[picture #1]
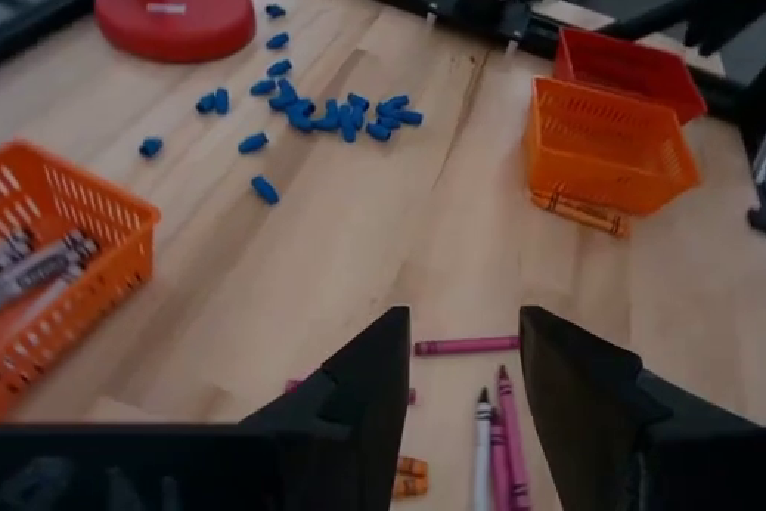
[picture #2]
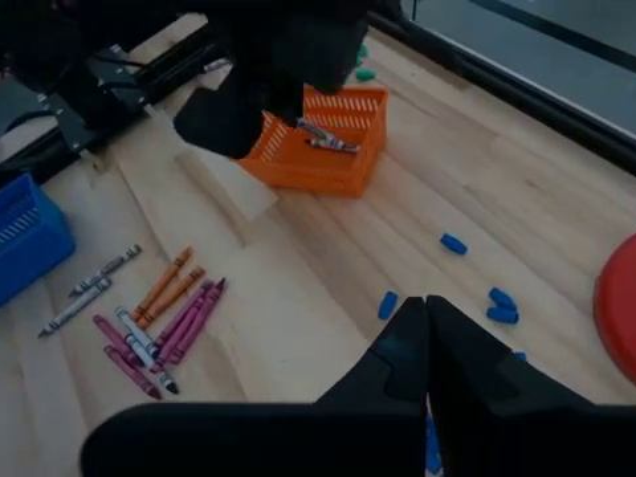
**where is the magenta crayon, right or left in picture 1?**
Right

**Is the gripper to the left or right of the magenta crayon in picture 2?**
Right

